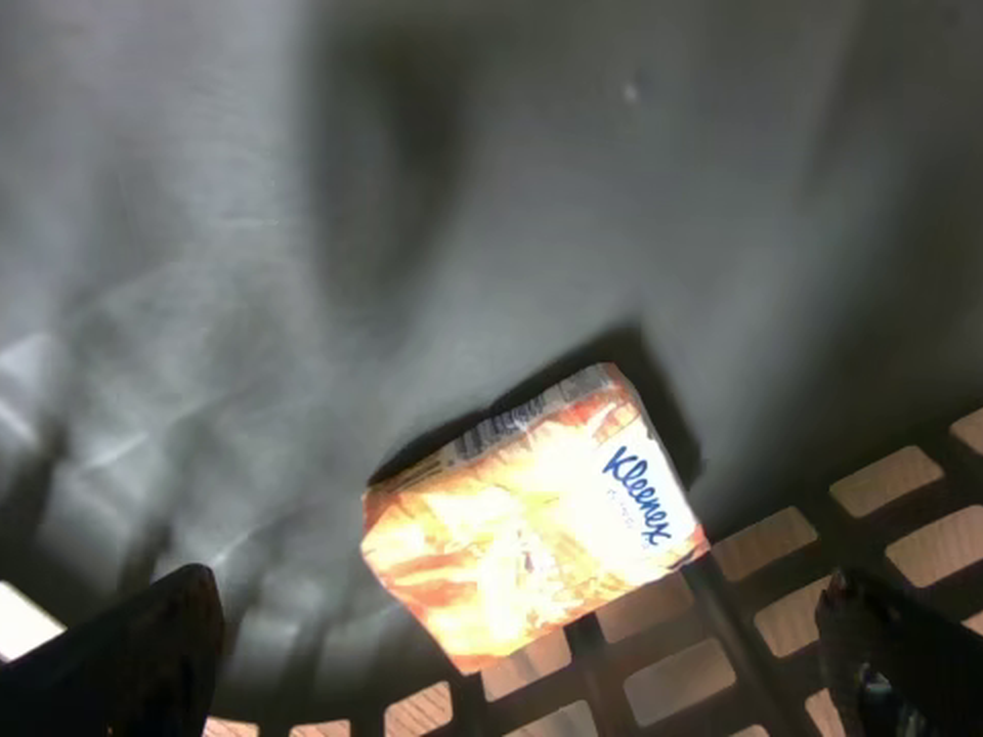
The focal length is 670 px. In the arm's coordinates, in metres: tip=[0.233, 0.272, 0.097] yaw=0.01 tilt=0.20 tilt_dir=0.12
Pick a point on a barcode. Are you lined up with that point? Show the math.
Barcode: at (513, 420)
Where the gripper would land: (449, 370)
Offset right in the image ≈ 0.014 m
Offset up in the image ≈ -0.010 m
Image right, in the arm's axes = (cos(yaw), sin(yaw)) = (cos(0.01), sin(0.01)) = (1.000, 0.010)
Image up, in the arm's axes = (-sin(yaw), cos(yaw)) = (-0.010, 1.000)
Move = offset right × image right + offset up × image up = 0.014 × (1.000, 0.010) + (-0.010) × (-0.010, 1.000) = (0.014, -0.010) m
Goal = tip + move = (0.233, 0.272) + (0.014, -0.010) = (0.247, 0.262) m
Distance to move = √(0.014² + (-0.010)²) = 0.017 m
Lined up (within 0.02 m)? 0.017 < 0.02, so yes
